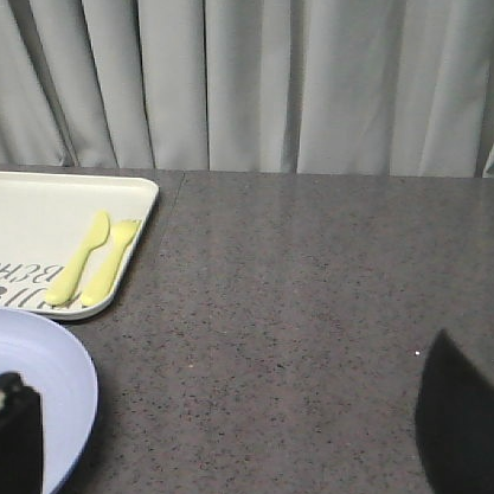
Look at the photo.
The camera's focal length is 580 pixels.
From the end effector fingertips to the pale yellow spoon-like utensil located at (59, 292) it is 41.7 centimeters.
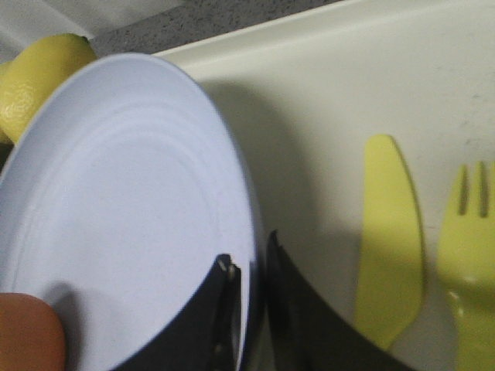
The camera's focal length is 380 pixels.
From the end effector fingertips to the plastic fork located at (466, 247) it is 6.9 centimeters.
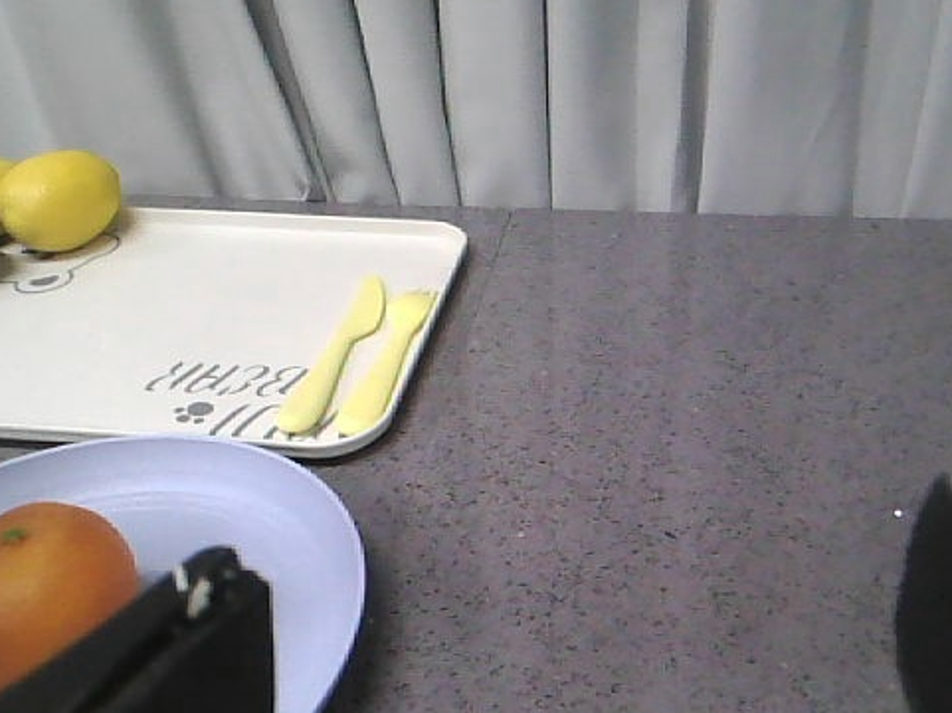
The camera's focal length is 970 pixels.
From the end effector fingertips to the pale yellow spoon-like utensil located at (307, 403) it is 42.2 centimeters.
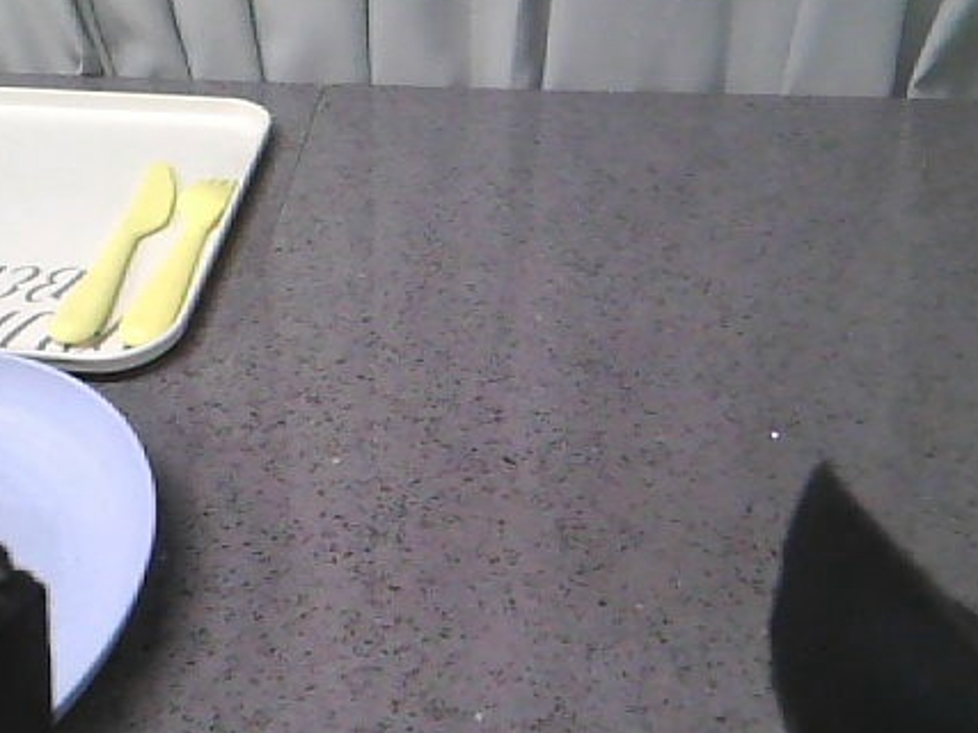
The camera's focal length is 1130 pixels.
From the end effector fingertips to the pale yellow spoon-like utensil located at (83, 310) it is 42.0 centimeters.
